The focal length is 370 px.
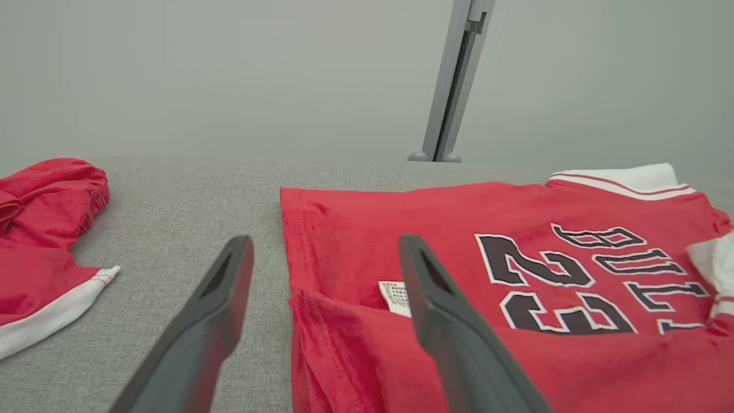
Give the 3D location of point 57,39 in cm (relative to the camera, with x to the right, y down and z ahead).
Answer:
(-53.3, -29.1, 57.9)

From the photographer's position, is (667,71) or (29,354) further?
(667,71)

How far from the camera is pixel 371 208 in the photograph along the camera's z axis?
0.951 feet

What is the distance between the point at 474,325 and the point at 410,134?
71.1 centimetres

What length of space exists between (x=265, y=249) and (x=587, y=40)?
2.376 feet

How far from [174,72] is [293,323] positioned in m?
0.612

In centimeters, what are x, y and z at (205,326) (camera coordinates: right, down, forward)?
(-3.3, 2.5, 7.1)

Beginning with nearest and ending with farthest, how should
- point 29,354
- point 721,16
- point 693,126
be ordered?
point 29,354 < point 721,16 < point 693,126

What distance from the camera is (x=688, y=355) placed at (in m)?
0.202

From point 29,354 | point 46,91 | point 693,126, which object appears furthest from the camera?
point 693,126

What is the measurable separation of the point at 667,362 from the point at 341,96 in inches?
24.35

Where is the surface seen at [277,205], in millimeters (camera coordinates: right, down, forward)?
(-79, -1, 316)

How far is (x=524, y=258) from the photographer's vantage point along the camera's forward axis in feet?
0.905

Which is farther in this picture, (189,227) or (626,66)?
(626,66)

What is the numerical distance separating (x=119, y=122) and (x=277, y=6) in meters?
0.374

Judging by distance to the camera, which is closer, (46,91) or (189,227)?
(189,227)

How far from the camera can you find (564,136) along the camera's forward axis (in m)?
0.797

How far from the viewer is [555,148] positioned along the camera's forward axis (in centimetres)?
81.0

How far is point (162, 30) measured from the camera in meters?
0.599

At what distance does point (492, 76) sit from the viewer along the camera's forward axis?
2.348 ft

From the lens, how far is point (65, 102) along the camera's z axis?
63.4 cm

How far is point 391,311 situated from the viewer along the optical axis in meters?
0.190

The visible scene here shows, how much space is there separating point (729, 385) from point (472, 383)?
228 millimetres
